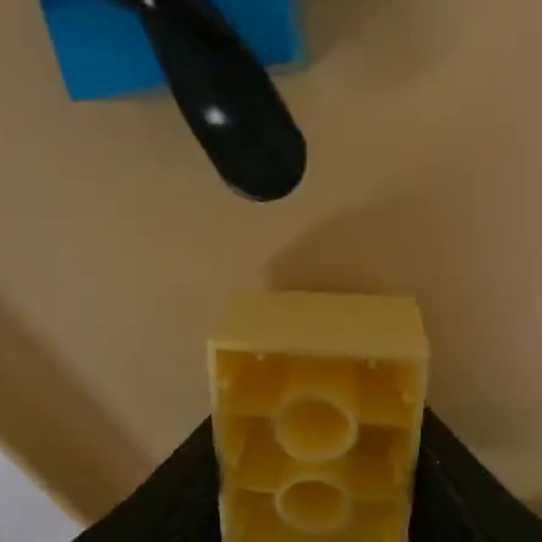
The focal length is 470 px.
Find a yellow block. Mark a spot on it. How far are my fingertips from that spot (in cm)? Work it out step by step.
Where the fingertips would meet: pixel (319, 429), depth: about 9.5 cm
Yellow block: pixel (319, 326), depth: about 7.6 cm
Forward = object depth - fingertip depth = 7.6 - 9.5 = -1.9 cm
Right of the fingertips: about 0.0 cm
Down from the fingertips: about -2.4 cm
Distance = sqrt(forward^2 + right^2 + down^2) = sqrt((-1.9)^2 + 0.0^2 + (-2.4)^2) = 3.1 cm
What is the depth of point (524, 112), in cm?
7.8
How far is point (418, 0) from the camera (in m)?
0.074
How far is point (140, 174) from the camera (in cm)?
8.8
